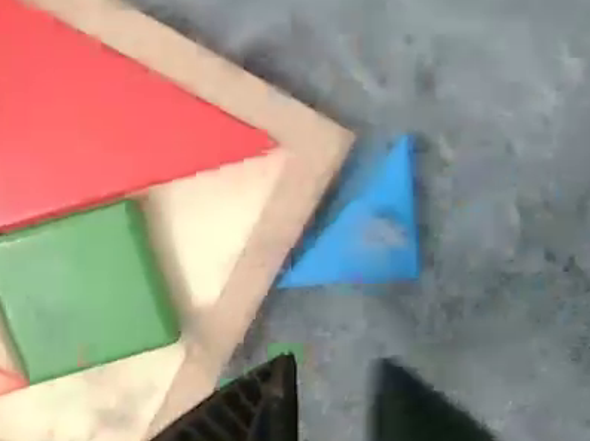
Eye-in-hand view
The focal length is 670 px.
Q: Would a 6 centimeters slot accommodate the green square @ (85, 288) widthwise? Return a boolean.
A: true
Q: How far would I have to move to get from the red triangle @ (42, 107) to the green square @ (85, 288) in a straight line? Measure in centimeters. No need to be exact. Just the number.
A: 4
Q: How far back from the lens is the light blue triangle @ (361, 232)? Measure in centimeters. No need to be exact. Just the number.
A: 16
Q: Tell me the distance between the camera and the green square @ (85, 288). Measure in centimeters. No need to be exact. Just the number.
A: 15
